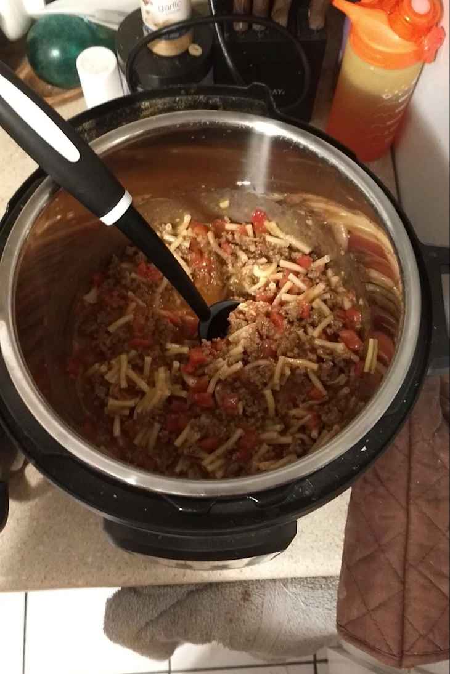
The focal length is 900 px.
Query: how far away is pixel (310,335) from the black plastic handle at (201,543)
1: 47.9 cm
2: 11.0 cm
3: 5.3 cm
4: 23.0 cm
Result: 4
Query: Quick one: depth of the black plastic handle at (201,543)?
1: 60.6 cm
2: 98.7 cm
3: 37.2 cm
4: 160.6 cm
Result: 1
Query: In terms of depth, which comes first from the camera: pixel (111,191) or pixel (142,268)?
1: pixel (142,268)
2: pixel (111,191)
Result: 2
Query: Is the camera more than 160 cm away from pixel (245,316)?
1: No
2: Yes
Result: 1
